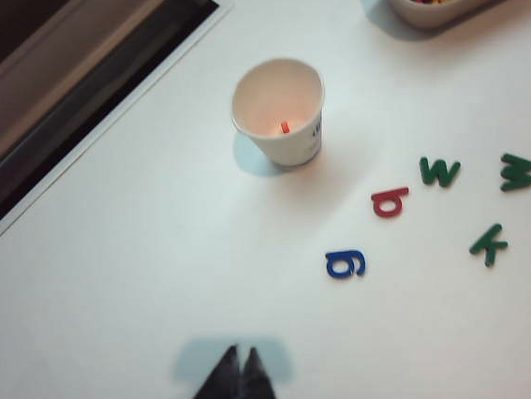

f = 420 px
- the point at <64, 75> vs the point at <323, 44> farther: point at <64, 75>
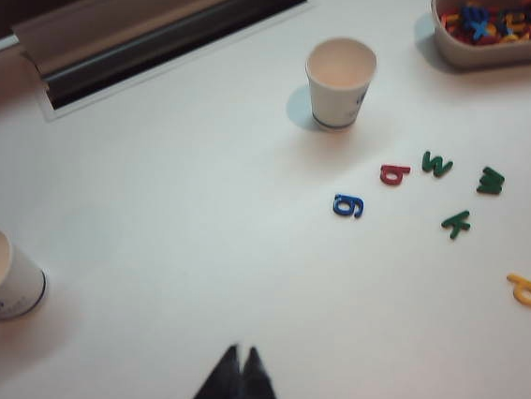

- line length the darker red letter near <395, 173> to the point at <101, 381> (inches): 14
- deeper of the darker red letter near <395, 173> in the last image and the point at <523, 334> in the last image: darker red letter near <395, 173> in the last image
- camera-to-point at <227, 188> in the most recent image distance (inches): 19
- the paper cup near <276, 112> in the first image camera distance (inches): 15
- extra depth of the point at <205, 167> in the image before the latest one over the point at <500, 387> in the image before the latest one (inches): 5
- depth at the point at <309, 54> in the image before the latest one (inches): 17
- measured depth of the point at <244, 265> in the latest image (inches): 17
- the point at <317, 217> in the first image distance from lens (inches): 15
